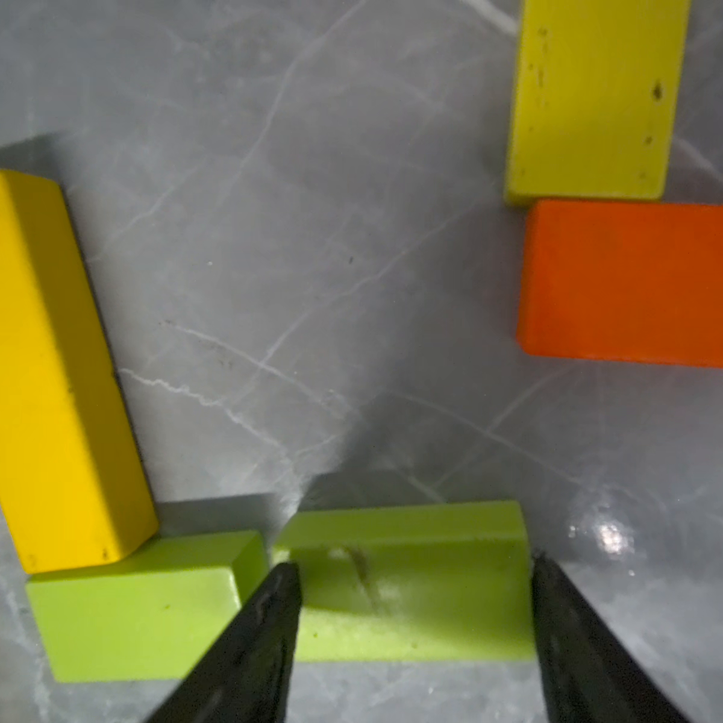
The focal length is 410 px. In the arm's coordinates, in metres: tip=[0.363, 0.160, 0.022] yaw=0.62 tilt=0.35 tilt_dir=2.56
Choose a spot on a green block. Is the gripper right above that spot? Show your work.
Green block: at (408, 626)
Spot straight below the gripper: (399, 586)
Error right in the picture ≈ 0.003 m
Error up in the picture ≈ -0.005 m
Picture right, in the arm's axes = (cos(yaw), sin(yaw)) = (cos(0.62), sin(0.62)) = (0.814, 0.581)
Picture up, in the arm's axes = (-sin(yaw), cos(yaw)) = (-0.581, 0.814)
Move = error right * picture right + error up * picture up = 0.003 * (0.814, 0.581) + (-0.005) * (-0.581, 0.814) = (0.005, -0.002) m
Goal = tip + move = (0.363, 0.160) + (0.005, -0.002) = (0.368, 0.158) m
Distance to move = sqrt(0.005^2 + (-0.002)^2) = 0.005 m
Lined up (within 0.02 m)? 0.005 < 0.02, so yes
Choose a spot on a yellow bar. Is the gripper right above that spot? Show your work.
Yellow bar: at (20, 369)
Spot straight below the gripper: (399, 586)
Error right in the picture ≈ -0.090 m
Error up in the picture ≈ 0.046 m
Picture right, in the arm's axes = (cos(yaw), sin(yaw)) = (cos(0.62), sin(0.62)) = (0.814, 0.581)
Picture up, in the arm's axes = (-sin(yaw), cos(yaw)) = (-0.581, 0.814)
Move = error right * picture right + error up * picture up = -0.090 * (0.814, 0.581) + 0.046 * (-0.581, 0.814) = (-0.100, -0.015) m
Goal = tip + move = (0.363, 0.160) + (-0.100, -0.015) = (0.263, 0.145) m
Distance to move = sqrt((-0.100)^2 + (-0.015)^2) = 0.101 m
Lined up (within 0.02 m)? 0.101 >= 0.02, so no
